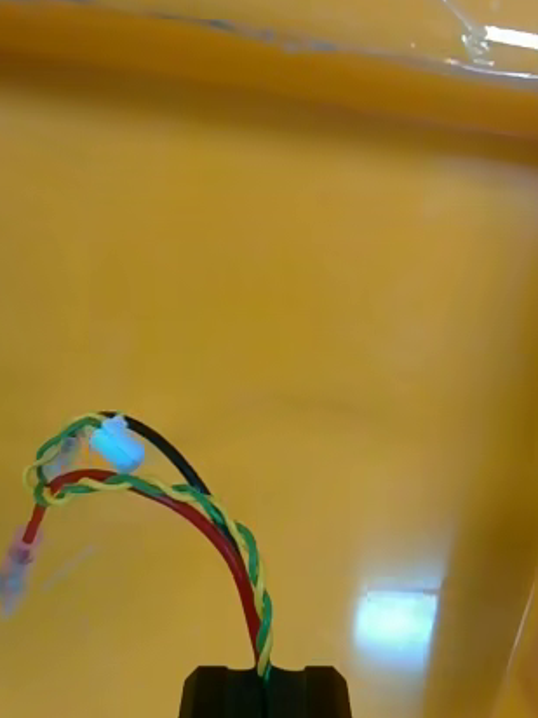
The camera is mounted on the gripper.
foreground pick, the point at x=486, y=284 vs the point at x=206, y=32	The point at x=206, y=32.
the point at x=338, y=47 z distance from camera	10.0 centimeters.
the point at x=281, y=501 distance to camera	19.9 centimeters.
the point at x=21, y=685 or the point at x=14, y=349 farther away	The point at x=21, y=685.
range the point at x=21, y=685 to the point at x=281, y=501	10.1 centimeters.
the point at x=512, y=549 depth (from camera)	21.2 centimeters.
